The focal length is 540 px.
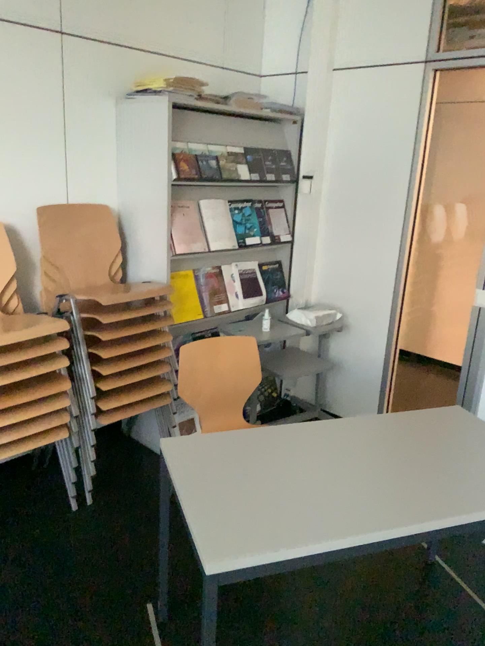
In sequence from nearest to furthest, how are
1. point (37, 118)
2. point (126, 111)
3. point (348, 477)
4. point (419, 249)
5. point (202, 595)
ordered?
1. point (202, 595)
2. point (348, 477)
3. point (37, 118)
4. point (126, 111)
5. point (419, 249)

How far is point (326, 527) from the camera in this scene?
4.52 feet

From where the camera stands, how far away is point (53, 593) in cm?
204

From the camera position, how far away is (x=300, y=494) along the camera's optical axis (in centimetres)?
150

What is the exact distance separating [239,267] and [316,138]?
35.6 inches

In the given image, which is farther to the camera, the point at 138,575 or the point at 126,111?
the point at 126,111

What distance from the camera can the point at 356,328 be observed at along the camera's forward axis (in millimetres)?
3268

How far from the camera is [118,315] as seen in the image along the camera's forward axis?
2.42 meters

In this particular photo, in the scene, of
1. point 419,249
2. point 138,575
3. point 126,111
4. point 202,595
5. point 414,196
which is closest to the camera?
point 202,595

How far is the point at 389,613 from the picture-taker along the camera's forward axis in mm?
2029

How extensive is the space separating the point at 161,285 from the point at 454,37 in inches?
88.1

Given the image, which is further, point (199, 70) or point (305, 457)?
point (199, 70)

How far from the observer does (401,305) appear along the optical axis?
307cm

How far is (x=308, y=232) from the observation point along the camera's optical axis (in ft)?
11.1

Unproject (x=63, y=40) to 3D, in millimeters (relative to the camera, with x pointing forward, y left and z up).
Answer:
(2498, 829, 1283)

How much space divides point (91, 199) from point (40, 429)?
47.7 inches

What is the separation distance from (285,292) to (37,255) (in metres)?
1.56

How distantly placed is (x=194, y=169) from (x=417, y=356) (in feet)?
9.57

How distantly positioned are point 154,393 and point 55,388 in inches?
20.5

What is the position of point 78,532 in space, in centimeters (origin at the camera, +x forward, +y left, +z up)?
(238, 72, -96)

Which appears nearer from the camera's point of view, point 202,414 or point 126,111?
point 202,414

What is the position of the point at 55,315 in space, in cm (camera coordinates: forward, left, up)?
(230, 79, 0)

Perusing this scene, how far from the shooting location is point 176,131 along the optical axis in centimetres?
268
